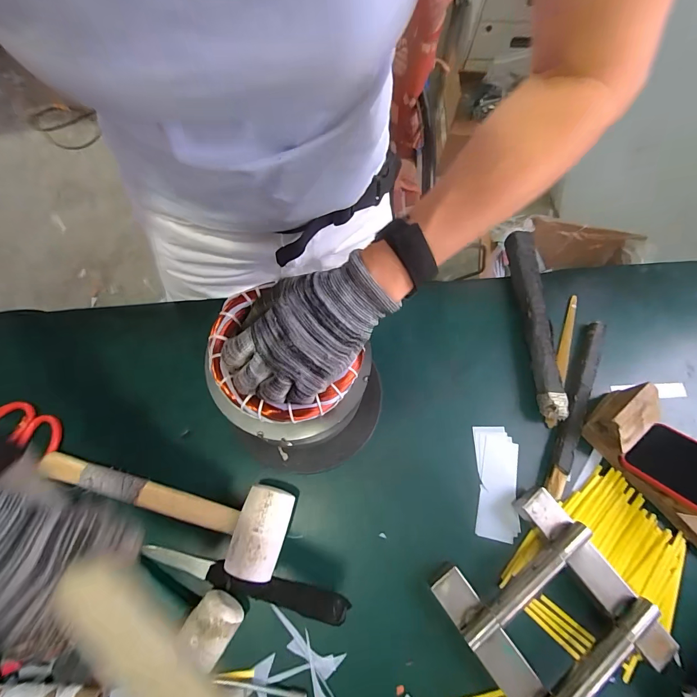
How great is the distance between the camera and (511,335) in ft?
1.706

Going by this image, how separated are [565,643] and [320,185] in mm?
561

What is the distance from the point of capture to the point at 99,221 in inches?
52.64

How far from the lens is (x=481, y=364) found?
0.499 metres

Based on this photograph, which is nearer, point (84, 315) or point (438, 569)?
point (438, 569)

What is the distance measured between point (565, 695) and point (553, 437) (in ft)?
0.868

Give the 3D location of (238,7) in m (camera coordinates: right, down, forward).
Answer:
(-0.052, -0.160, 0.164)

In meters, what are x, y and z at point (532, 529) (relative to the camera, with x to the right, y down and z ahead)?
(0.223, 0.221, 0.426)

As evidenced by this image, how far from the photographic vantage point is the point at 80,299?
1.375 metres

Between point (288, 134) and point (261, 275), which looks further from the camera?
point (261, 275)

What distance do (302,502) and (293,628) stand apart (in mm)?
126

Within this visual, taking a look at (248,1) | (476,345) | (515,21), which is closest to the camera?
(248,1)

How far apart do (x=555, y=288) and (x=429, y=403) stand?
268 millimetres

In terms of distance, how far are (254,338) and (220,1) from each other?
186 mm

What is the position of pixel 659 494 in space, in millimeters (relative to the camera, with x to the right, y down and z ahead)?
(383, 181, 432)

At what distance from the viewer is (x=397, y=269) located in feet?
0.893

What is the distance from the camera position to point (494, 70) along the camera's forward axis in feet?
4.306

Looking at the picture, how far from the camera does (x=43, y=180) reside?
55.75 inches

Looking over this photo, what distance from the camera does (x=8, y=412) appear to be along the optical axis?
422 mm

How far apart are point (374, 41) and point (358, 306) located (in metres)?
0.160

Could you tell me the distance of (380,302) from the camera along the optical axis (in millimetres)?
276

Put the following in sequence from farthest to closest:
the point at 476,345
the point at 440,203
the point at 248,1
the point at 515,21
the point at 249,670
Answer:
the point at 515,21 > the point at 476,345 > the point at 249,670 > the point at 440,203 > the point at 248,1

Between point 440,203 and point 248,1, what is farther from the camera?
point 440,203
